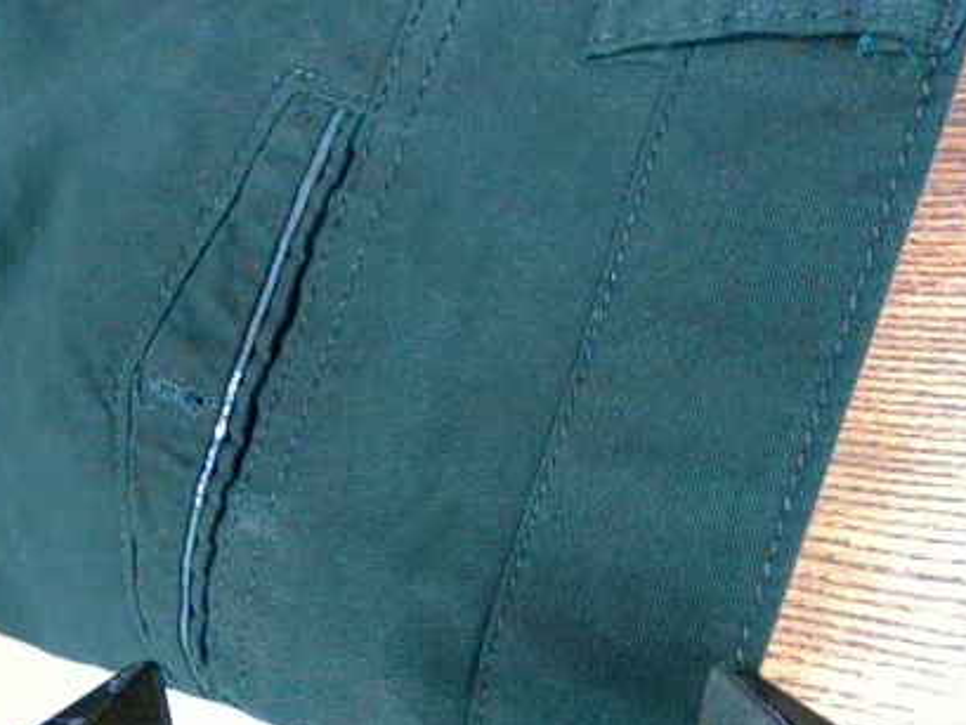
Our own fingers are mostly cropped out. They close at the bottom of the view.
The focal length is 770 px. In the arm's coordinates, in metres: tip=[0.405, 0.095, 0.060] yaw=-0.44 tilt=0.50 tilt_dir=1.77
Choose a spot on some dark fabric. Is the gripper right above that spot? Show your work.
Dark fabric: pixel (416, 499)
Going straight down, the gripper lands at: (509, 634)
Offset right in the image ≈ -0.017 m
Offset up in the image ≈ 0.021 m
Image right, in the arm's axes = (cos(yaw), sin(yaw)) = (cos(-0.44), sin(-0.44)) = (0.905, -0.426)
Image up, in the arm's axes = (-sin(yaw), cos(yaw)) = (0.426, 0.905)
Move = offset right · image right + offset up · image up = -0.017 · (0.905, -0.426) + 0.021 · (0.426, 0.905) = (-0.006, 0.026) m
New position = tip + move = (0.405, 0.095) + (-0.006, 0.026) = (0.399, 0.121) m
Length of the move = √((-0.006)² + 0.026²) = 0.027 m
Lined up (within 0.02 m)? 0.027 ≥ 0.02, so no
